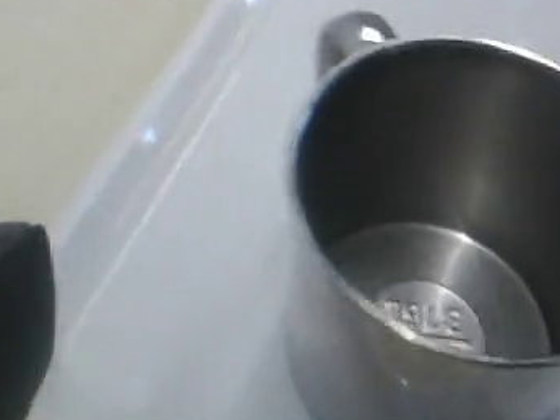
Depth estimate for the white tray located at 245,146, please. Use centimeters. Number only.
27.5
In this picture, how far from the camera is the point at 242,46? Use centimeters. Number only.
29.3
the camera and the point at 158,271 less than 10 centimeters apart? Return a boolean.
False
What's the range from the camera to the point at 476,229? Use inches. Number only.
9.7
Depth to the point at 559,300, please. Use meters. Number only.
0.229
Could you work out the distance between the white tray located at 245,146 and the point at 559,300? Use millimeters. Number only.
113
